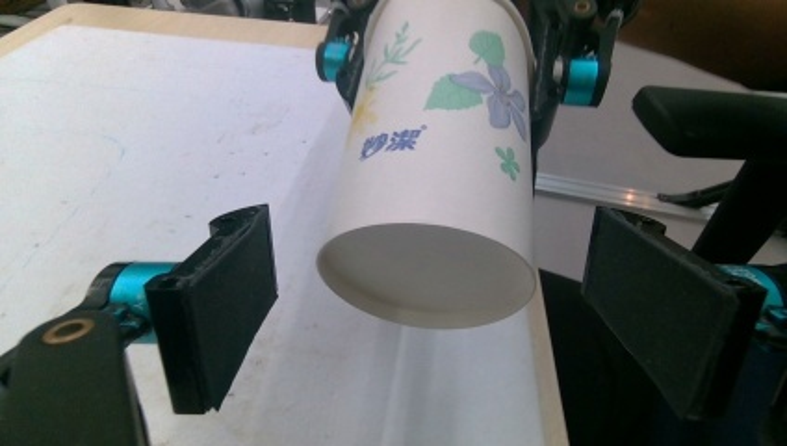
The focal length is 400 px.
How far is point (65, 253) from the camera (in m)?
0.25
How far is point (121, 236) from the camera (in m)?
0.26
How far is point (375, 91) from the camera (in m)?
0.11
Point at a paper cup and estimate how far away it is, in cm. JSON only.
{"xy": [424, 259], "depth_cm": 9.6}
